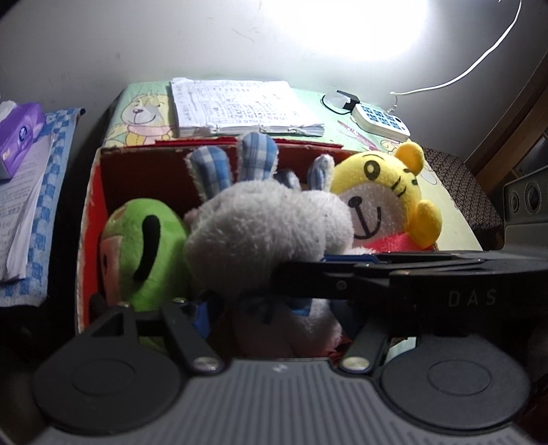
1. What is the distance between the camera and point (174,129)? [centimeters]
Estimated at 39.1 centimeters.
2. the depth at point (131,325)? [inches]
2.9 inches.
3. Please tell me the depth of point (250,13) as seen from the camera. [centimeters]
Depth: 41.3 centimeters.
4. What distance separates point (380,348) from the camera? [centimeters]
It's 6.7 centimeters away.
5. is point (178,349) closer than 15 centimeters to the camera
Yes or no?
yes
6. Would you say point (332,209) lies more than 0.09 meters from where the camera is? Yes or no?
yes
